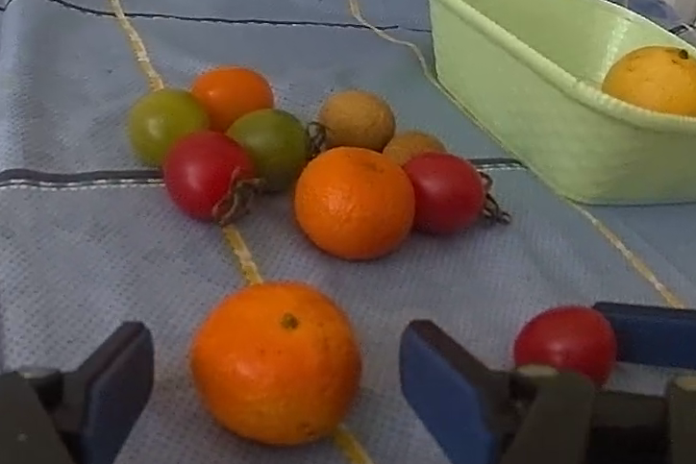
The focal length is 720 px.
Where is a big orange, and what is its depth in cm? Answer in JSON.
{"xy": [277, 353], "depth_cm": 13.7}
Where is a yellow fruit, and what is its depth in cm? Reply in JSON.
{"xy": [666, 80], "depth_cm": 31.3}
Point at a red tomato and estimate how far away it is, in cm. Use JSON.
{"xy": [570, 335], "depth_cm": 17.7}
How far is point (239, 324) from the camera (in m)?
0.142
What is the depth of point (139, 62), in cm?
31.5
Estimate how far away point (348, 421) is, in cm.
16.8
